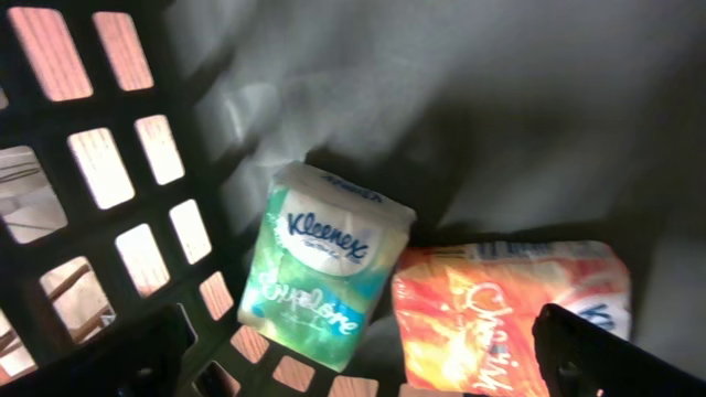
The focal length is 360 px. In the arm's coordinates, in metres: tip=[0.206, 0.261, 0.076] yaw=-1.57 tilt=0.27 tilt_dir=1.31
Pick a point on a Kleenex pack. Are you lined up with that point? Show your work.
Kleenex pack: at (334, 227)
Where the gripper would land: (378, 257)
Offset right in the image ≈ -0.016 m
Offset up in the image ≈ 0.010 m
Image right, in the arm's axes = (cos(yaw), sin(yaw)) = (cos(-1.57), sin(-1.57)) = (0.001, -1.000)
Image up, in the arm's axes = (-sin(yaw), cos(yaw)) = (1.000, 0.001)
Move = offset right × image right + offset up × image up = -0.016 × (0.001, -1.000) + 0.010 × (1.000, 0.001) = (0.010, 0.016) m
New position = tip + move = (0.206, 0.261) + (0.010, 0.016) = (0.216, 0.277) m
Distance to move = √(0.010² + 0.016²) = 0.019 m
Lined up (within 0.02 m)? 0.019 < 0.02, so yes
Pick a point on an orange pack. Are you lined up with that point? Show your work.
Orange pack: at (474, 290)
Where the gripper would land: (378, 257)
Offset right in the image ≈ 0.033 m
Offset up in the image ≈ -0.007 m
Image right, in the arm's axes = (cos(yaw), sin(yaw)) = (cos(-1.57), sin(-1.57)) = (0.001, -1.000)
Image up, in the arm's axes = (-sin(yaw), cos(yaw)) = (1.000, 0.001)
Move = offset right × image right + offset up × image up = 0.033 × (0.001, -1.000) + (-0.007) × (1.000, 0.001) = (-0.007, -0.033) m
New position = tip + move = (0.206, 0.261) + (-0.007, -0.033) = (0.199, 0.228) m
Distance to move = √((-0.007)² + (-0.033)²) = 0.034 m
Lined up (within 0.02 m)? 0.034 ≥ 0.02, so no
